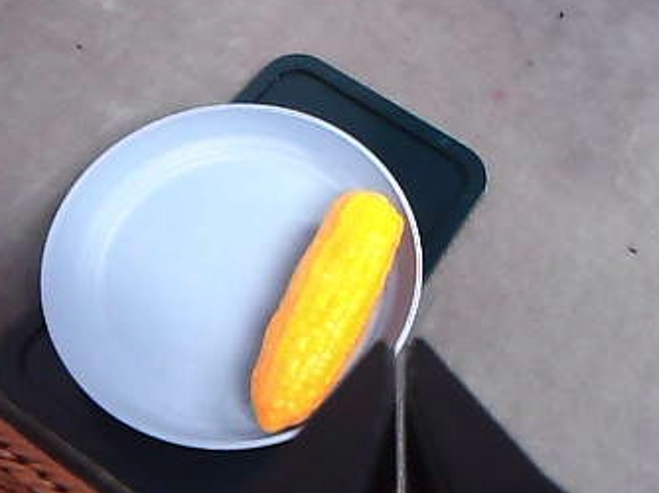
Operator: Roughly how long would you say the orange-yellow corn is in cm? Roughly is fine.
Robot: It's about 14 cm long.
